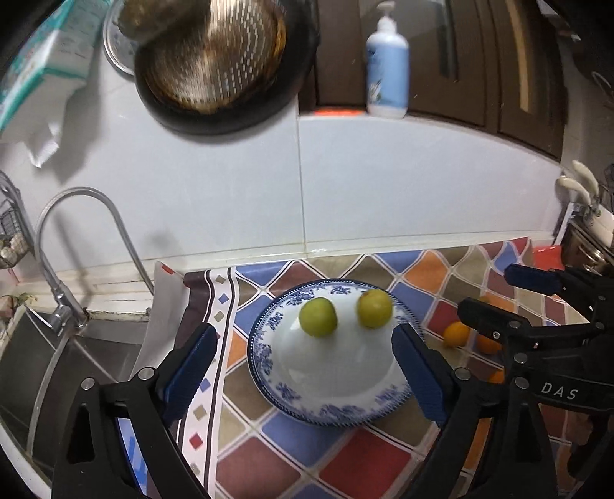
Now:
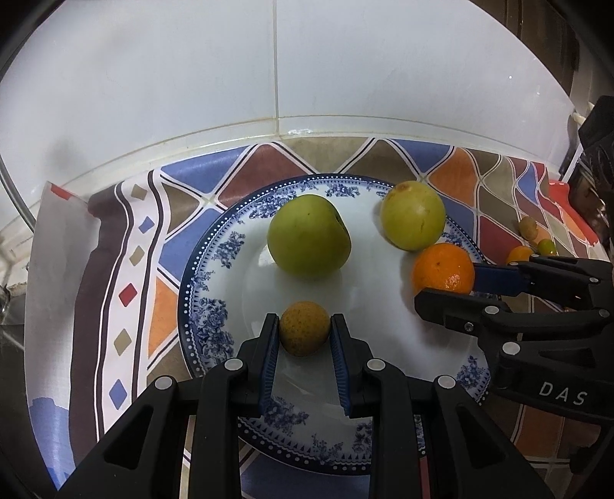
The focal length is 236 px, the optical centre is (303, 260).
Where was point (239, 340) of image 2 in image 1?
[276, 363]
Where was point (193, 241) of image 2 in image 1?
[254, 313]
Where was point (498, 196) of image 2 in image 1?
[466, 279]
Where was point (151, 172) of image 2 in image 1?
[229, 268]
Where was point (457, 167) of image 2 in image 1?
[427, 265]
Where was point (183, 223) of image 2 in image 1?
[247, 301]
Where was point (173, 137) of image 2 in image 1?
[242, 247]
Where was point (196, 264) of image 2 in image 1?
[257, 326]
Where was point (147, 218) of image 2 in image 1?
[223, 294]
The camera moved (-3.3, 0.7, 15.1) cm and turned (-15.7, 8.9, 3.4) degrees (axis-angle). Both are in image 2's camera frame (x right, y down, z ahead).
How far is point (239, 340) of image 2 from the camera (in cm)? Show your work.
In image 1: (276, 363)
Lens distortion: too large to triangulate
Estimated depth ≈ 11.8 cm
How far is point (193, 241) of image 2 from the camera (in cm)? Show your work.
In image 1: (254, 313)
Lens distortion: too large to triangulate
Estimated depth ≈ 17.0 cm
